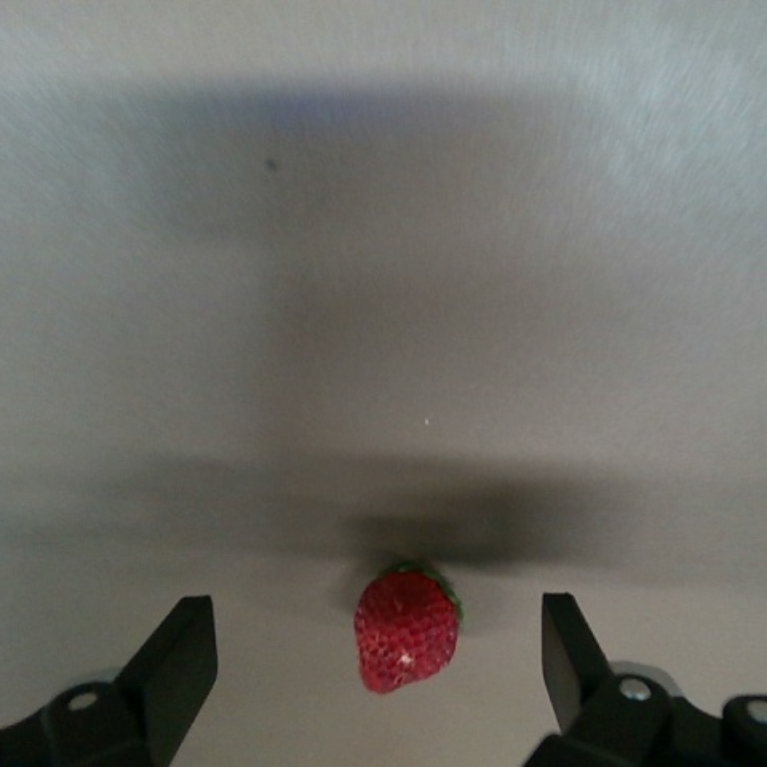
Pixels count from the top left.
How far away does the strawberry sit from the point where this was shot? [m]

around 0.18 m

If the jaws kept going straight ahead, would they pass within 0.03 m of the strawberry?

yes

